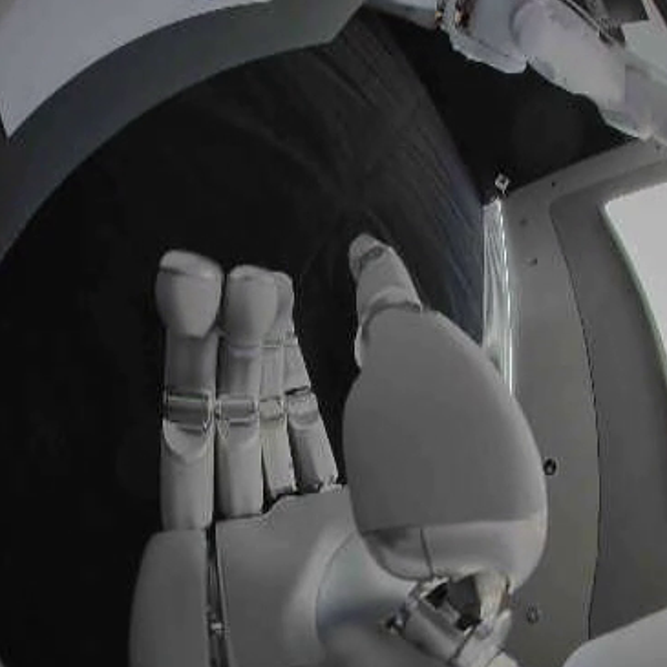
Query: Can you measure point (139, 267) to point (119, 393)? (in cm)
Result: Approx. 22.3 centimetres.
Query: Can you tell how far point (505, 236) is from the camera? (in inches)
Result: Approx. 79.9 inches.
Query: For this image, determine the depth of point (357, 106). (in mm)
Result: Approx. 1086 millimetres.
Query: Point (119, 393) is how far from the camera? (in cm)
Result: Approx. 35.8 centimetres.
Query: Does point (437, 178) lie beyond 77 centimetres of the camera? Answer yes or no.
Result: Yes.
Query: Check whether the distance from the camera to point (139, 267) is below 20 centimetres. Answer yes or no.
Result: No.
